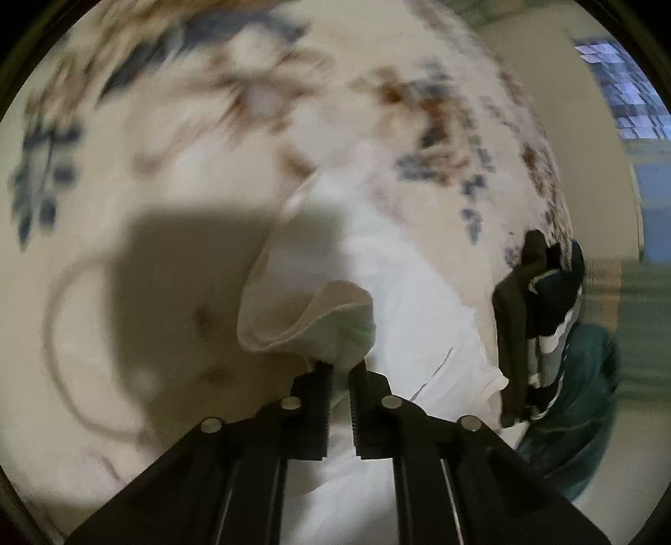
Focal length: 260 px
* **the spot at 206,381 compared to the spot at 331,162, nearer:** the spot at 206,381
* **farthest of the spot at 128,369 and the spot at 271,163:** the spot at 271,163
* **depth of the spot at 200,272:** 11.6 cm
